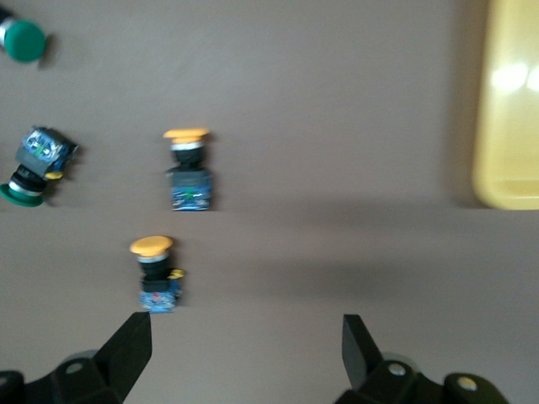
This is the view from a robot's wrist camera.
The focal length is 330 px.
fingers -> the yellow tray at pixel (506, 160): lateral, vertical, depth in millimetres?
Right by 251 mm, then up by 84 mm, then forward by 172 mm.
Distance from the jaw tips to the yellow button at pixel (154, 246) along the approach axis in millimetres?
176 mm.
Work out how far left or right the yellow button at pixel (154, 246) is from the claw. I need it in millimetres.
Left by 109 mm.
